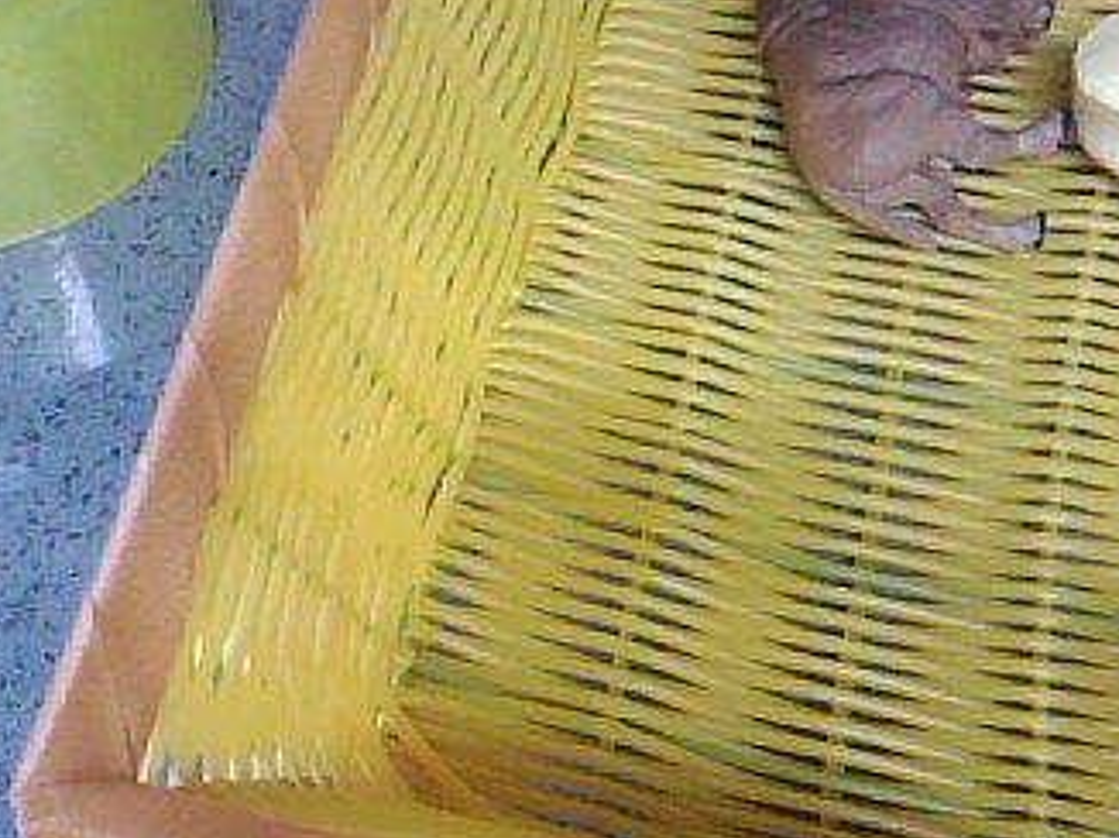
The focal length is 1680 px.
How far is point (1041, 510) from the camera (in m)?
0.272
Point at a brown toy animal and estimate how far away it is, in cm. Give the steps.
Location: (904, 42)
Endpoints: (763, 51), (1021, 51)
Size in pixels = 1021 - 763 = 258 px
Real size ≈ 4.5 cm
Distance = focal length * real size / size in pixels = 1680 * 4.5 / 258 = 29.3 cm
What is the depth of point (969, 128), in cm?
29.1
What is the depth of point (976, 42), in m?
0.293
